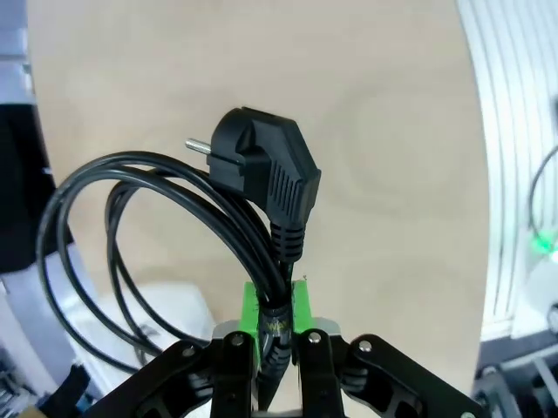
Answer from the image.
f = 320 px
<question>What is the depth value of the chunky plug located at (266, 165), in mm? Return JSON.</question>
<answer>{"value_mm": 111}</answer>
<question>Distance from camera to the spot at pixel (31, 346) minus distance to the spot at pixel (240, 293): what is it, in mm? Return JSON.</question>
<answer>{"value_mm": 1746}</answer>
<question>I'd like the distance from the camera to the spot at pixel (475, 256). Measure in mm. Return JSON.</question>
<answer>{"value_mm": 329}</answer>
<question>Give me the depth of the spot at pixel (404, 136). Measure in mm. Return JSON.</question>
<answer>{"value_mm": 307}</answer>
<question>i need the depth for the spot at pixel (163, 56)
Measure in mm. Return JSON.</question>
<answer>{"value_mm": 328}</answer>
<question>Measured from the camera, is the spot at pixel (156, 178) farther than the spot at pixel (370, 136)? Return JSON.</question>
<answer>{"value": false}</answer>
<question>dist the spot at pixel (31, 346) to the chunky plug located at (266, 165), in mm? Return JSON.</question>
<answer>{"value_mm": 3358}</answer>
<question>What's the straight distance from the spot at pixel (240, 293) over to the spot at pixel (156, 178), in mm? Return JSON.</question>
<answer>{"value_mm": 307}</answer>
